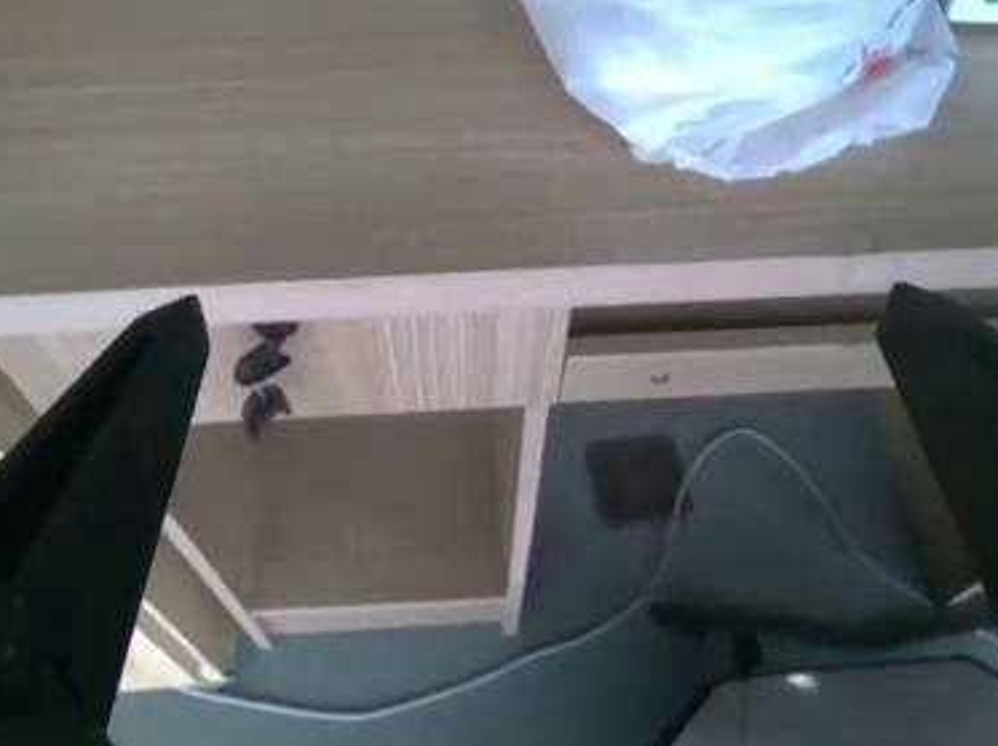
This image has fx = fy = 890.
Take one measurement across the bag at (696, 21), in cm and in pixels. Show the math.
True size ≈ 20.1 cm
Edges: (533, 21), (945, 21)
Size in the image = 945 - 533 = 412 px
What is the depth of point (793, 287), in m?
0.40
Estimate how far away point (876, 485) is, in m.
1.09
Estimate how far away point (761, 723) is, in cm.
91.9
